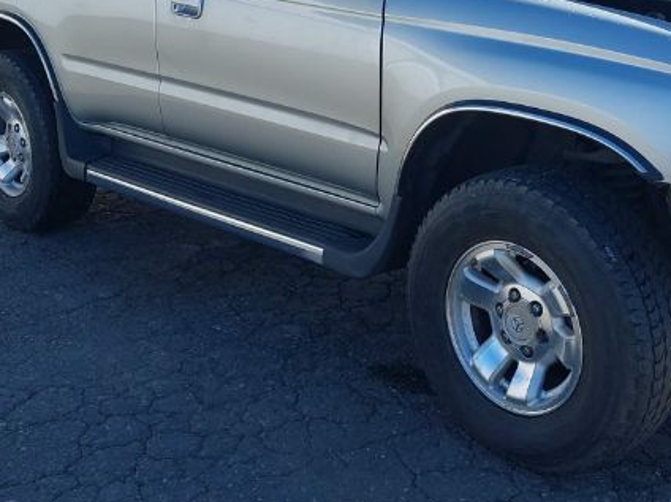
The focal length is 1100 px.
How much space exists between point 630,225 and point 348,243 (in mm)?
1087

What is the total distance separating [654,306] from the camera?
3.00 metres

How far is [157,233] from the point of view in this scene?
5534 mm

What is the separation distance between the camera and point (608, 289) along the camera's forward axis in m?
3.00

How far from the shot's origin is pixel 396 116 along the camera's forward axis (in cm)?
358

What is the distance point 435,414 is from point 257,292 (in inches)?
50.9

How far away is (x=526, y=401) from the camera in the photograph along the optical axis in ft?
11.0

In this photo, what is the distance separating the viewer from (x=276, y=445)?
141 inches

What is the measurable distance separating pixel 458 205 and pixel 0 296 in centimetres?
231

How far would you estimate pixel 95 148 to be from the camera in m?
5.09

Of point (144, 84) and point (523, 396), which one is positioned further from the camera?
point (144, 84)

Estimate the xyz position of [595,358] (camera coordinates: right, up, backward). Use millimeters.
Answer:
(728, -301, -3074)

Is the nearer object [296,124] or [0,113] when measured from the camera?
[296,124]

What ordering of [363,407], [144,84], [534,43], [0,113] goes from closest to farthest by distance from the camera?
[534,43] → [363,407] → [144,84] → [0,113]

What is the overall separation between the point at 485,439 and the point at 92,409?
1.33 meters

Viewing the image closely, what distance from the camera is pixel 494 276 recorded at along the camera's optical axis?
339cm

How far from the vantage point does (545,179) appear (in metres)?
3.20

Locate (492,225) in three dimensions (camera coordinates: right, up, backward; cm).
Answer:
(47, 7, -326)

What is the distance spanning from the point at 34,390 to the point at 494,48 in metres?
1.99

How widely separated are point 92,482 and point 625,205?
178 centimetres

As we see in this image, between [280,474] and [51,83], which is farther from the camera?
[51,83]

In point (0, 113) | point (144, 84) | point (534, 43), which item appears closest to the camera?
point (534, 43)

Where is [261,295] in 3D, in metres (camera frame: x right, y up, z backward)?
(-0.31, -0.19, -4.78)
